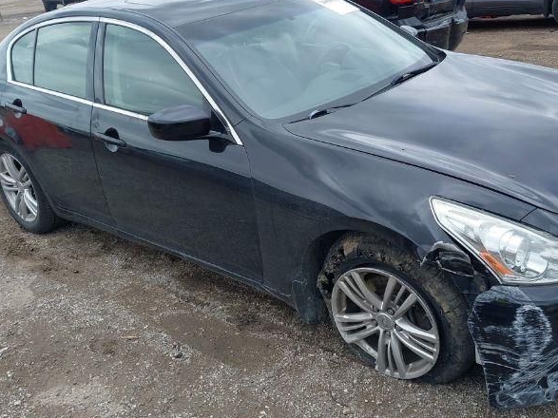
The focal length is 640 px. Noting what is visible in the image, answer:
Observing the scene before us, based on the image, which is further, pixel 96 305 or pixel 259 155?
pixel 96 305

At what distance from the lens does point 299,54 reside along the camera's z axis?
11.2ft

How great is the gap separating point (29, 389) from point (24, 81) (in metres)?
2.14

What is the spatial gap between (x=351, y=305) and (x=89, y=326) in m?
1.56

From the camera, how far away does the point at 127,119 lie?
351 cm

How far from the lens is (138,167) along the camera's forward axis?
3.50 metres

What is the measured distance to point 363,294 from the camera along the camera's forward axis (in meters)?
2.75

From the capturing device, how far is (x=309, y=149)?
278 centimetres

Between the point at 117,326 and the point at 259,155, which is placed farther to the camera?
the point at 117,326

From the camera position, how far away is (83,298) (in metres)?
3.92

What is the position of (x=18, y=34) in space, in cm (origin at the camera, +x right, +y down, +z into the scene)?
(-181, -122, 456)

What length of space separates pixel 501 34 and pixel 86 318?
341 inches

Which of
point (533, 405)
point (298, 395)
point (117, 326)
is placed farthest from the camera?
point (117, 326)

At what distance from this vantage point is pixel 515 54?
27.6 ft

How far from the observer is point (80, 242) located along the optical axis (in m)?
4.68

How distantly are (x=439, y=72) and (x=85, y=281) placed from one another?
2505 millimetres

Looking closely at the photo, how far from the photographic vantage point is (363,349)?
2892 mm

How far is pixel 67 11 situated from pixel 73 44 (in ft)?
0.97

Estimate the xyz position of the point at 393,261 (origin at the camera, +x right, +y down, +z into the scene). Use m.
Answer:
(0.45, 0.21, 2.54)

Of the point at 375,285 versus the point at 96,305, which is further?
the point at 96,305

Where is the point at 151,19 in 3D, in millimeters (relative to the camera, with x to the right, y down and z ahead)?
(-686, -1024, 3478)

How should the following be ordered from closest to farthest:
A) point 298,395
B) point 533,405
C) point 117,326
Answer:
point 533,405, point 298,395, point 117,326

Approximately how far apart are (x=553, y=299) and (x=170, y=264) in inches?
101
